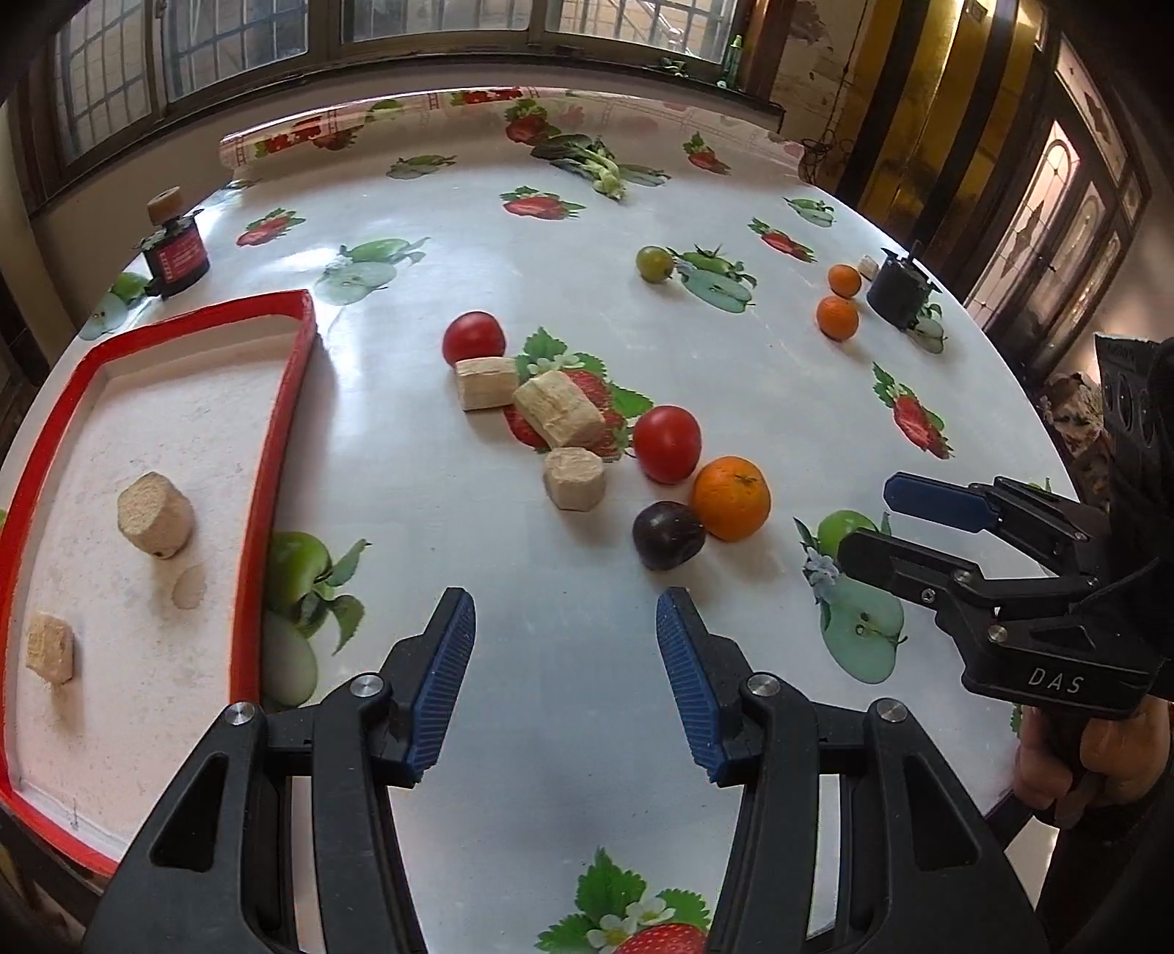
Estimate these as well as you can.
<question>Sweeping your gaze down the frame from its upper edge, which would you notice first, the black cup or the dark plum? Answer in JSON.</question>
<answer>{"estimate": "the black cup"}</answer>
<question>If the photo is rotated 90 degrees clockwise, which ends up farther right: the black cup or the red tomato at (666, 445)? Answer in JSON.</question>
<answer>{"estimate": "the black cup"}</answer>
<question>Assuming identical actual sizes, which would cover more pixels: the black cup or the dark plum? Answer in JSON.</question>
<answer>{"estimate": "the dark plum"}</answer>
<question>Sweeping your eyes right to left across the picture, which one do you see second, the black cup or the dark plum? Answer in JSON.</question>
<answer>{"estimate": "the dark plum"}</answer>
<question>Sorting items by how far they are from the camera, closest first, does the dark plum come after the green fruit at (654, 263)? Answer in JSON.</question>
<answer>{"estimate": "no"}</answer>
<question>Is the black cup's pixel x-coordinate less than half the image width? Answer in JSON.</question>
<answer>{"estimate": "no"}</answer>
